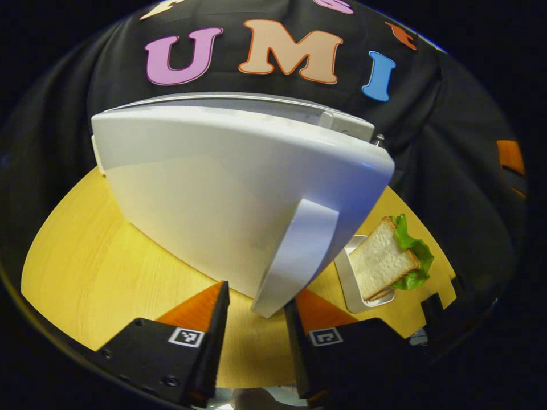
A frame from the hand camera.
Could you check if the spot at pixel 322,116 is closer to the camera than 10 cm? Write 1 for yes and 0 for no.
0

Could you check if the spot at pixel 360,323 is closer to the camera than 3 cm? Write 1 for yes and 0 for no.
0

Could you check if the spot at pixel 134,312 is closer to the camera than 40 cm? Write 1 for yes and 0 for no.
1

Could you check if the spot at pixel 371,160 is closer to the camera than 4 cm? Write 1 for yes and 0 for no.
0

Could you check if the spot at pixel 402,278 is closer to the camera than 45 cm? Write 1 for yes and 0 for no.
1

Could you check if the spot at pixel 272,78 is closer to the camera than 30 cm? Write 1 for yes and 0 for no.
0

